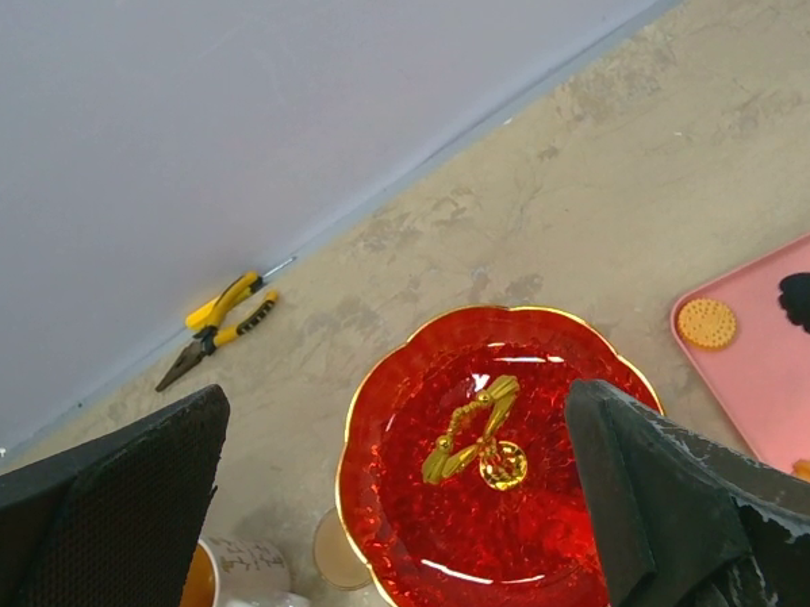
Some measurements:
### how wide would u say the round yellow biscuit at pixel (705, 323) is
Use meters. Round it.
0.05 m

### Report the depth value at the round yellow biscuit at pixel (705, 323). Use meters. Round it.
0.51 m

